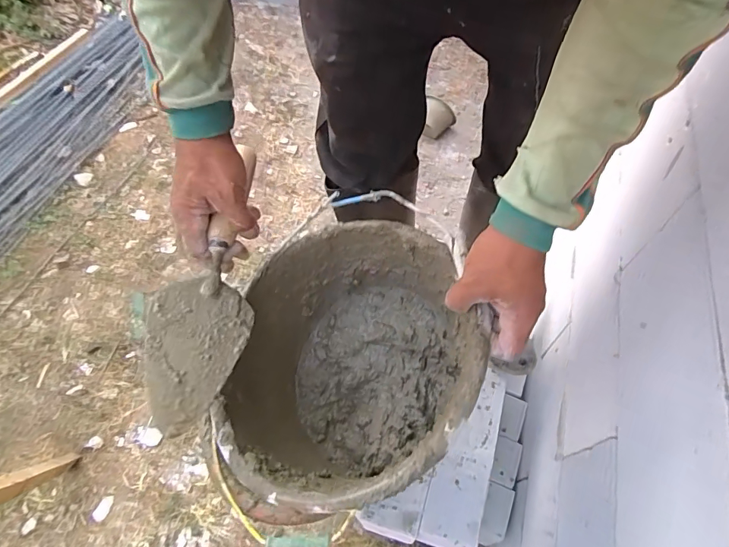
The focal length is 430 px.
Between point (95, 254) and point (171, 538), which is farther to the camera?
point (95, 254)

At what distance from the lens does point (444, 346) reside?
527 millimetres

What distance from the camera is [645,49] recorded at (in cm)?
25.8

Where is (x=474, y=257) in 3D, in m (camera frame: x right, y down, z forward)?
(0.099, -0.014, 0.370)

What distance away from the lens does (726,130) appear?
425 mm

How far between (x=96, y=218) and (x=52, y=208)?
0.207 m

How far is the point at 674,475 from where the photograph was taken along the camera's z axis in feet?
1.242

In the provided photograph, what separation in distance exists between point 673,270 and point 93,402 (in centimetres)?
192.5

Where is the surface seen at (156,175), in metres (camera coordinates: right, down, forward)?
(-1.065, -0.508, 2.375)

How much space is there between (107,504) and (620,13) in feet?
6.219

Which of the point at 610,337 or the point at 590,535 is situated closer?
the point at 590,535

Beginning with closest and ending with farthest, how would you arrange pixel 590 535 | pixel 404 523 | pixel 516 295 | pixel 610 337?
pixel 516 295, pixel 590 535, pixel 610 337, pixel 404 523

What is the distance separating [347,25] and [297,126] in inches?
87.94

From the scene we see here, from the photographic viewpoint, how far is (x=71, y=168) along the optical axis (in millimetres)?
2368

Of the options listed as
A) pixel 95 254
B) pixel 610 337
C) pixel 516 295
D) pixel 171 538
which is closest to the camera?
pixel 516 295

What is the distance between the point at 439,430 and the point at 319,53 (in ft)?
1.408

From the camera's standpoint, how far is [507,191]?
1.158 ft

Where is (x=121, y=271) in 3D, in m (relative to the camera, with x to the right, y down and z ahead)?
(-1.067, -0.008, 2.058)

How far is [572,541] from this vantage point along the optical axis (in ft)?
1.837

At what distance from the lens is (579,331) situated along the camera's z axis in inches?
28.96

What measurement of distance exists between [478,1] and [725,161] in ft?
1.019

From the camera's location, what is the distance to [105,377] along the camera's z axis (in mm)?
1797

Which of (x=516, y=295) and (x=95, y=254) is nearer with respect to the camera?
(x=516, y=295)
